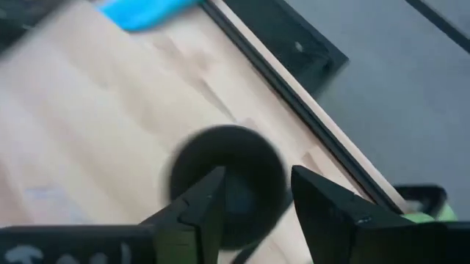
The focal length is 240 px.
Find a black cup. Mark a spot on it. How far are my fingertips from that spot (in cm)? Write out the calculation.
Where the fingertips would meet: pixel (258, 173), depth ≈ 10.9 cm
Black cup: pixel (228, 146), depth ≈ 15.3 cm
Ahead = object depth - fingertip depth = 15.3 - 10.9 = 4.4 cm
Right of the fingertips ≈ -1.6 cm
Down from the fingertips ≈ -1.0 cm
Total distance = sqrt(ahead^2 + right^2 + down^2) = sqrt(4.4^2 + (-1.6)^2 + (-1.0)^2) = 4.8 cm
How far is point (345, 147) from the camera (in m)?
0.409
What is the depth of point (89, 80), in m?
0.310
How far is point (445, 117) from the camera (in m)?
1.239
